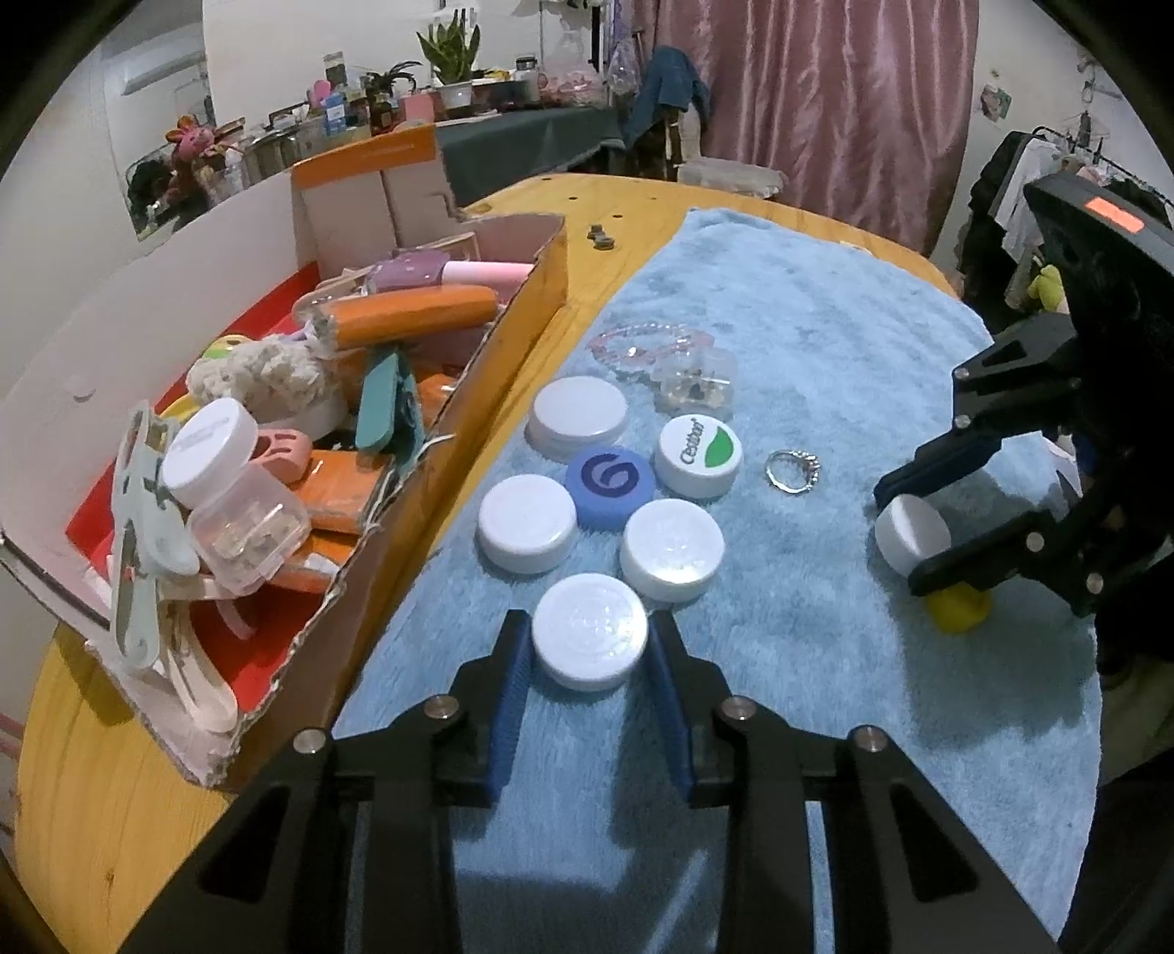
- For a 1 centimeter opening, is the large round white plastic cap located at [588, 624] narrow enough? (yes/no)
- No
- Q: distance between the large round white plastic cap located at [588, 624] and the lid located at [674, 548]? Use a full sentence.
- The direct distance between the large round white plastic cap located at [588, 624] and the lid located at [674, 548] works out to 36 millimeters.
